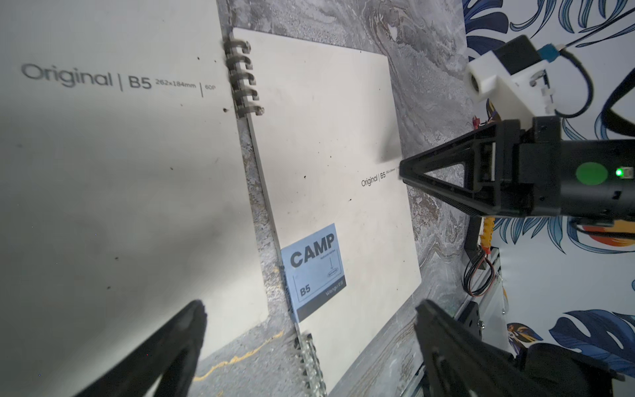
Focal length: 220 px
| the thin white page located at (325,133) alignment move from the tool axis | 1.1 cm right, 4.0 cm up |
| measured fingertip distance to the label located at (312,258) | 8.6 cm |
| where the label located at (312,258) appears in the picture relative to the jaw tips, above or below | above |
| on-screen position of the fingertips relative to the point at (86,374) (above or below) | above |
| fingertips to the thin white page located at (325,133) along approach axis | 13.2 cm |
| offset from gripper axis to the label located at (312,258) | 0.1 cm left, 4.2 cm down |
